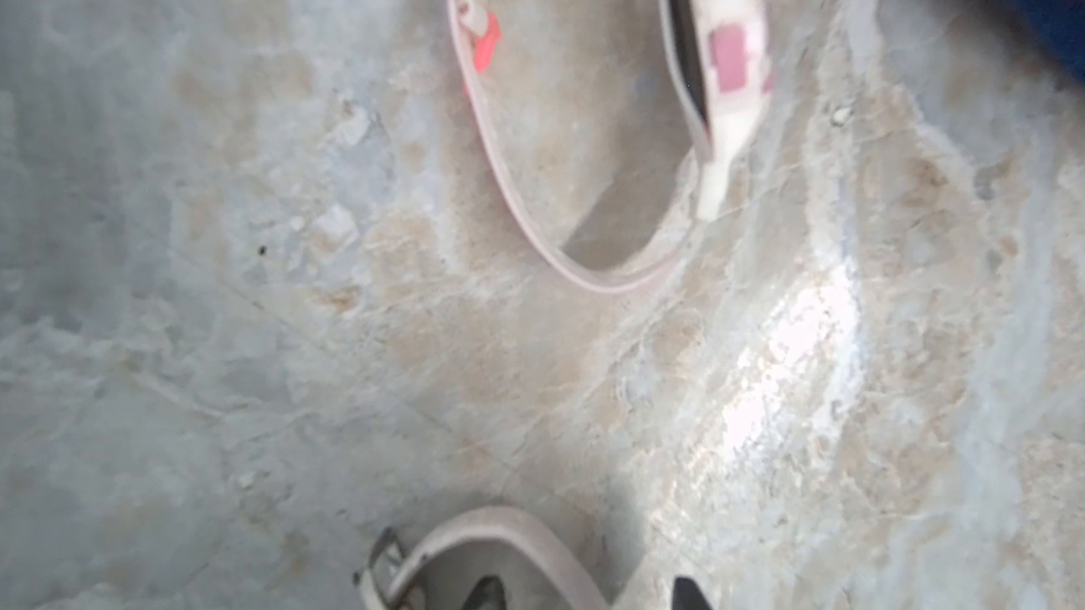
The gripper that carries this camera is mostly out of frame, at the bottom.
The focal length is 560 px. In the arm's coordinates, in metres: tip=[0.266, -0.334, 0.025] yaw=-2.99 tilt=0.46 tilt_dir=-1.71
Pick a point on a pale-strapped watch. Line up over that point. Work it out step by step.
Pale-strapped watch: pixel (571, 584)
Spot straight below the gripper: (584, 576)
Error right in the image ≈ -0.002 m
Error up in the image ≈ -0.002 m
Image right, in the arm's axes = (cos(yaw), sin(yaw)) = (cos(-2.99), sin(-2.99)) = (-0.989, -0.151)
Image up, in the arm's axes = (-sin(yaw), cos(yaw)) = (0.151, -0.989)
Move = error right × image right + error up × image up = -0.002 × (-0.989, -0.151) + (-0.002) × (0.151, -0.989) = (0.002, 0.002) m
Target = tip + move = (0.266, -0.334) + (0.002, 0.002) = (0.268, -0.332) m
Distance to move = √(0.002² + 0.002²) = 0.003 m
Lined up to begin with (within 0.02 m)? 0.003 < 0.02, so yes
